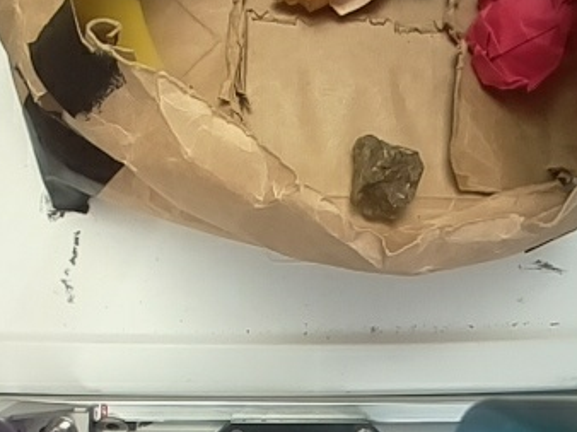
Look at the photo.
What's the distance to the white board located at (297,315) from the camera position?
Roughly 11.3 in
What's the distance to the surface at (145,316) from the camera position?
Roughly 11.0 in
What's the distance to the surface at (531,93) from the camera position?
Roughly 11.6 in
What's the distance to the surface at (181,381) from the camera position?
Roughly 10.9 in
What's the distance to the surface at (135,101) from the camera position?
Roughly 6.5 in
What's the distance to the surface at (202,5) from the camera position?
Roughly 11.6 in
